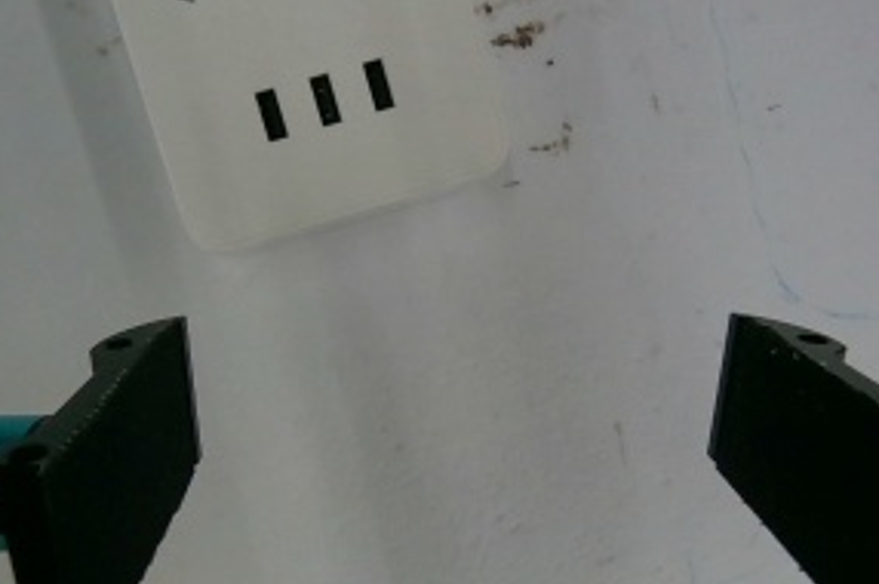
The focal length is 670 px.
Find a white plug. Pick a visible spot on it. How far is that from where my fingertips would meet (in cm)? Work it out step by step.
Where the fingertips would meet: at (435, 364), depth ≈ 11.2 cm
White plug: at (308, 47), depth ≈ 16.3 cm
Ahead = object depth − fingertip depth = 16.3 − 11.2 = 5.1 cm
Right of the fingertips ≈ -2.7 cm
Down from the fingertips ≈ -7.4 cm
Total distance = √(ahead² + right² + down²) = √(5.1² + (-2.7)² + (-7.4)²) = 9.4 cm
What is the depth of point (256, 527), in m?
0.20
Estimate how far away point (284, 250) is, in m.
0.19
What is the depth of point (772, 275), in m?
0.21
